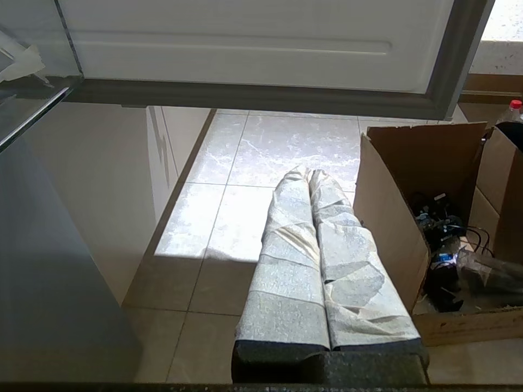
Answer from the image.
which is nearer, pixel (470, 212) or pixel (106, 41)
pixel (106, 41)

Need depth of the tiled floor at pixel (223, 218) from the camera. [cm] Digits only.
129.3

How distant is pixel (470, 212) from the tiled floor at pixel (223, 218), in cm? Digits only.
83.5

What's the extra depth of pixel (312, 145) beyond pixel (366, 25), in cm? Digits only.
133.2

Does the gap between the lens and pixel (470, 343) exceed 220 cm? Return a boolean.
False

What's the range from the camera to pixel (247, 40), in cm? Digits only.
28.8

